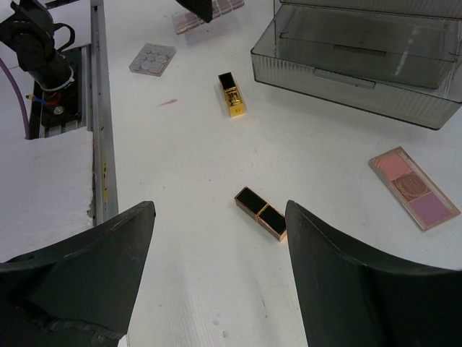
the gold-black case at 260,212 ahead of fingertips along the tool axis = 10.0 cm
the gold-black case at 260,212 lateral side vs the fingertips = Right
